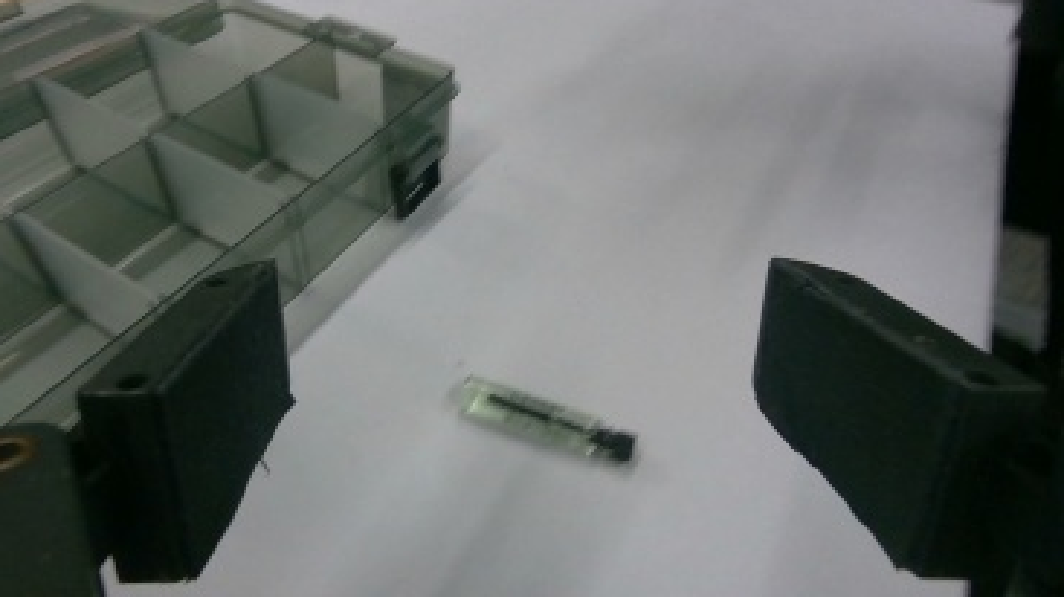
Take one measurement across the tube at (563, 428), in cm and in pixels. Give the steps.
Real size ≈ 5.3 cm
Edges: (457, 393), (633, 452)
Size in pixels = √((633 - 457)² + (452 - 393)²) = 186 px
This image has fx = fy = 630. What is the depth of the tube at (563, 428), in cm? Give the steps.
Depth = focal length · real size / size in pixels = 630 · 5.3 / 186 = 18.0 cm
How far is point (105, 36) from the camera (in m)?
0.329
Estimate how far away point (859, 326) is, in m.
0.072
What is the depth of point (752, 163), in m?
0.284
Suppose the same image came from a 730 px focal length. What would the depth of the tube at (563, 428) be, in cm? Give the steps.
Depth = focal length · real size / size in pixels = 730 · 5.3 / 186 = 20.8 cm
